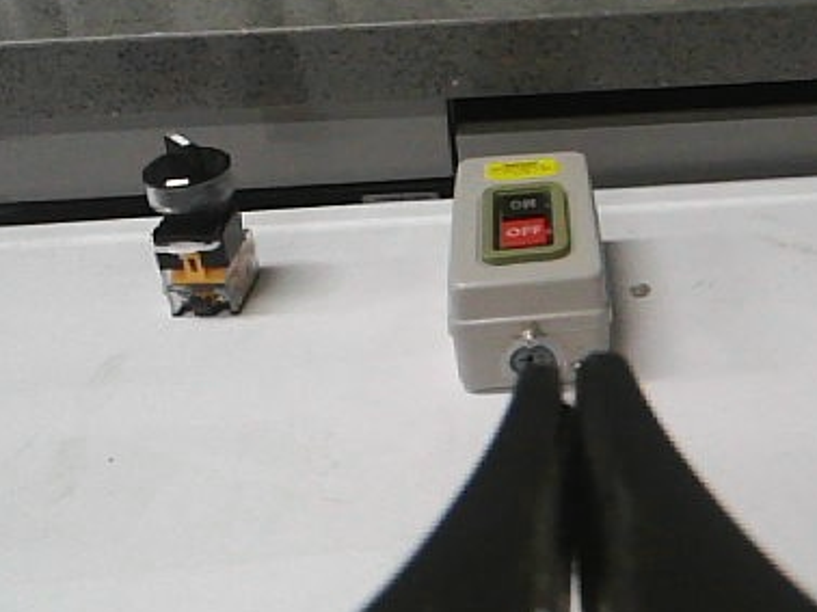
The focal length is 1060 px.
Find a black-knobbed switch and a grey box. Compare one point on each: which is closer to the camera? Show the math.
Black-knobbed switch: at (193, 225), depth ≈ 43.2 cm
Grey box: at (528, 262), depth ≈ 38.7 cm
Comparison: 38.7 < 43.2
Answer: grey box
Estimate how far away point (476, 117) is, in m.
0.527
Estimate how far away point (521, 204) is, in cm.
41.8
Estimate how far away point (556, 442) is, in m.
0.092
